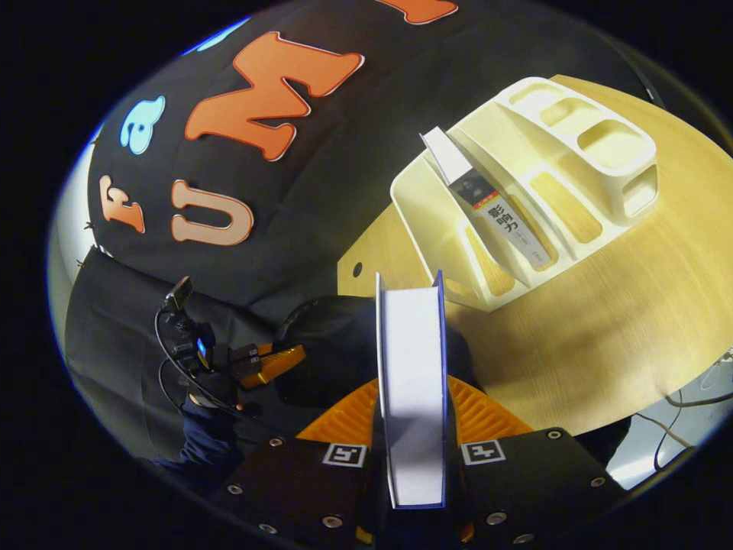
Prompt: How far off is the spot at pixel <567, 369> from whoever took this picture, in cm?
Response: roughly 21.3cm

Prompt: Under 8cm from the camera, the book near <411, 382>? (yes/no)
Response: no

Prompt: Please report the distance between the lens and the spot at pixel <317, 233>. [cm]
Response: roughly 81.3cm

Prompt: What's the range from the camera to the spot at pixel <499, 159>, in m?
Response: roughly 0.328m

